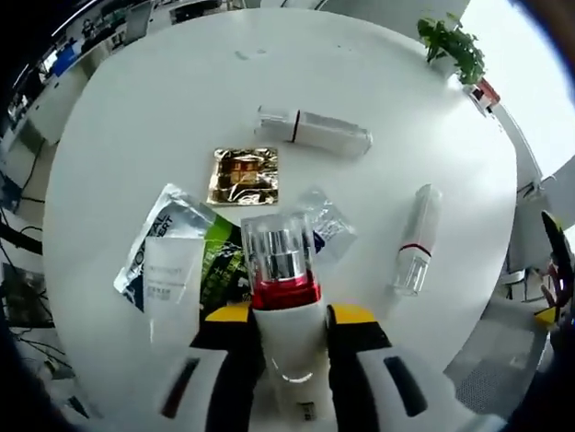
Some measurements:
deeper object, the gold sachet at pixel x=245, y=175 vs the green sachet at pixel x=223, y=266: The gold sachet.
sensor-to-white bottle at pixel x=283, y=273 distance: 92 mm.
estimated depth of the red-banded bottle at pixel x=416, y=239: 153 mm.
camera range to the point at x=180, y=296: 122 mm.
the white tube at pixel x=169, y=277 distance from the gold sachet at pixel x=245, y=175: 113 mm.
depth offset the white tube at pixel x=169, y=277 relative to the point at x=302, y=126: -50 mm.
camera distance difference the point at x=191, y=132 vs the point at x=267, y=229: 93 mm.
